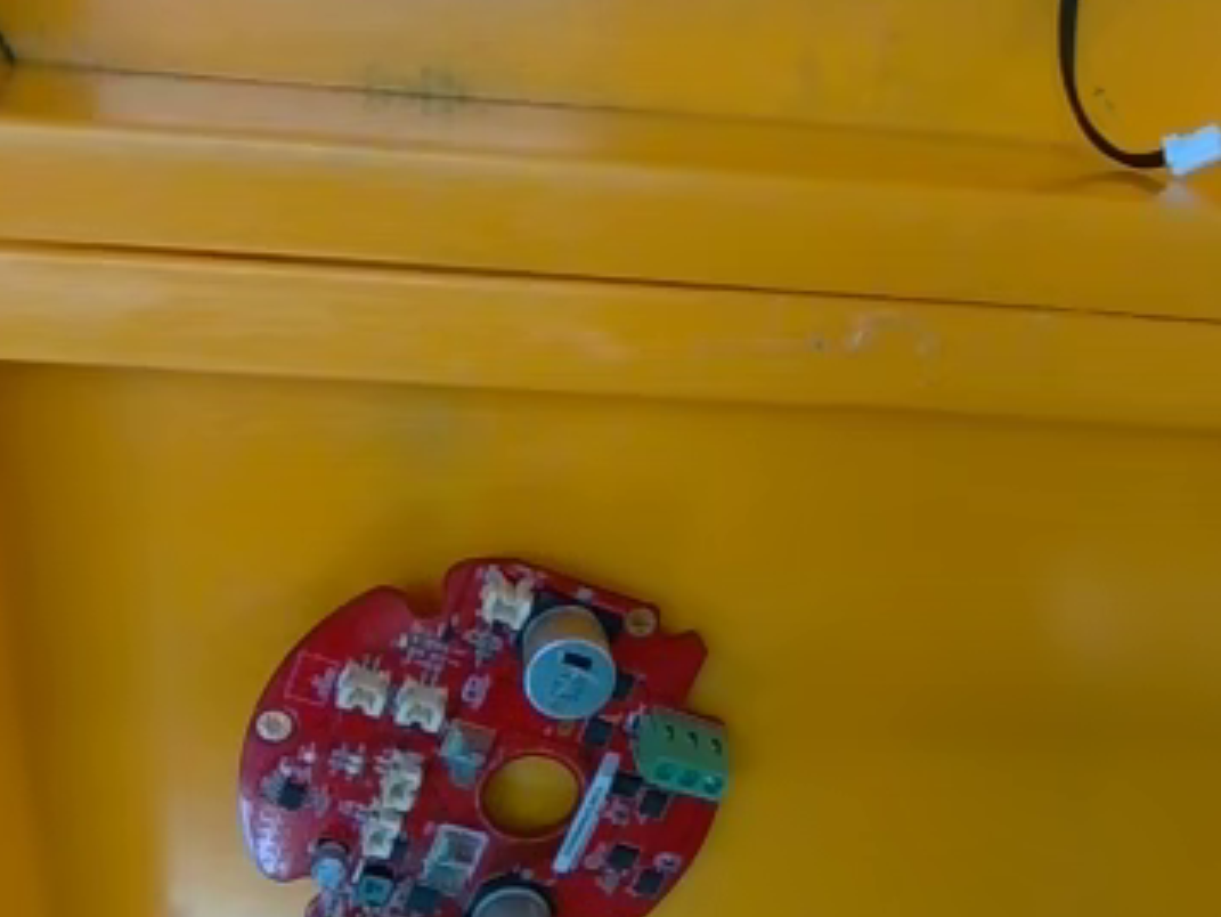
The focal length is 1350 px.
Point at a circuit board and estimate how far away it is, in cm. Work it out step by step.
Pixel: (377, 751)
Edge pixels: (243, 829), (682, 711)
Span in the image = √((682 - 243)² + (829 - 711)²) = 455 px
Real span ≈ 8.6 cm
Depth = focal length · real span / span in the image = 1350 · 8.6 / 455 = 25.5 cm
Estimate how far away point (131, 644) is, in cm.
25.6
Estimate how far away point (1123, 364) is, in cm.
18.6
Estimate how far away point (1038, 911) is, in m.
0.290
